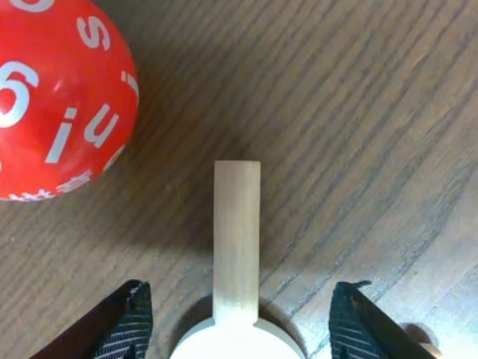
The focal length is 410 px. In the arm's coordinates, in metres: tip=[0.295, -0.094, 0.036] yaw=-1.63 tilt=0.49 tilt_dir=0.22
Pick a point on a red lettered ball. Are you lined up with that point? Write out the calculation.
Red lettered ball: pixel (14, 90)
Where the gripper would land: (253, 278)
Offset right in the picture ≈ -0.049 m
Offset up in the picture ≈ 0.051 m
Picture right, in the arm's axes = (cos(yaw), sin(yaw)) = (cos(-1.63), sin(-1.63)) = (-0.059, -0.998)
Picture up, in the arm's axes = (-sin(yaw), cos(yaw)) = (0.998, -0.059)
Move = offset right × picture right + offset up × picture up = -0.049 × (-0.059, -0.998) + 0.051 × (0.998, -0.059) = (0.054, 0.046) m
Target = tip + move = (0.295, -0.094) + (0.054, 0.046) = (0.349, -0.048) m
Length of the move = √(0.054² + 0.046²) = 0.071 m
Lined up (within 0.02 m)? 0.071 ≥ 0.02, so no
